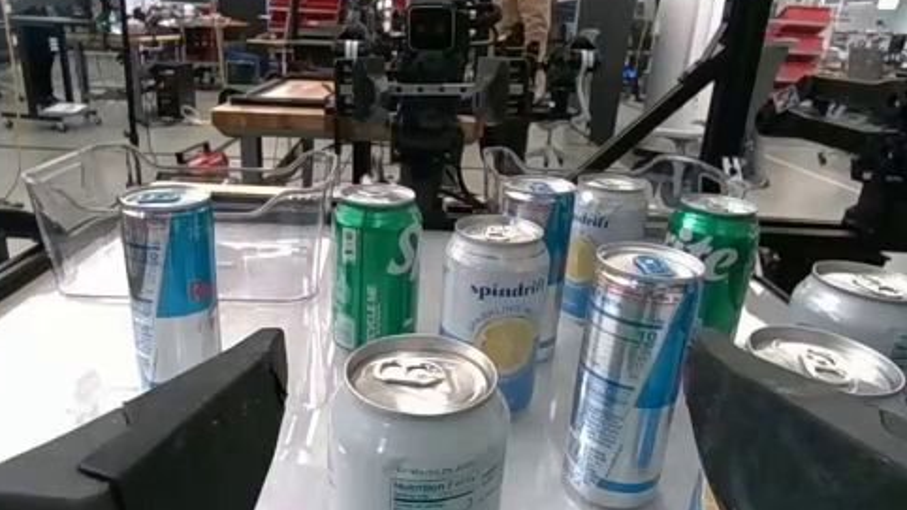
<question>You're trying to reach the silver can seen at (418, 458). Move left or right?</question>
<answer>Left.</answer>
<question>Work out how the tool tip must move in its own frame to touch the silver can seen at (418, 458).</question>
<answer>Left by 0.015 meters, then down by 0.076 meters, then forward by 0.070 meters.</answer>
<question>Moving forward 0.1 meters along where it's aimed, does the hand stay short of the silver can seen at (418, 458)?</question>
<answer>No.</answer>
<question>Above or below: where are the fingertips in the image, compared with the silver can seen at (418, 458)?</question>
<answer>Above.</answer>
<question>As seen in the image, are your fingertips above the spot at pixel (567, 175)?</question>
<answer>No.</answer>
